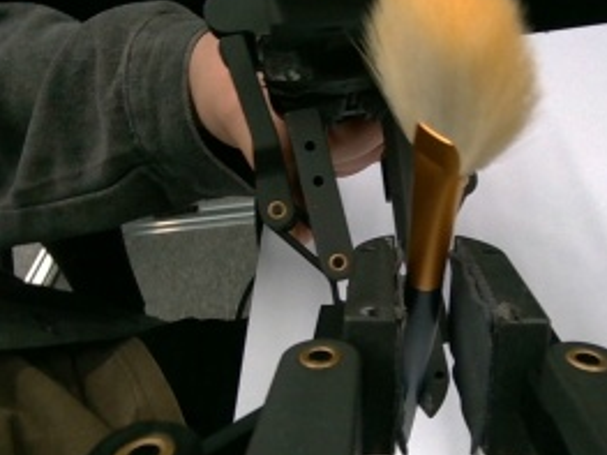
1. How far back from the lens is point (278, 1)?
13.4 centimeters
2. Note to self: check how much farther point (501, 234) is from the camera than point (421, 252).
21.9 centimeters
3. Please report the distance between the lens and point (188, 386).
40.0 centimeters
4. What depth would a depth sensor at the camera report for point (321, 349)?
7.0 centimeters
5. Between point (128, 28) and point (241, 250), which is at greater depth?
Point (241, 250)
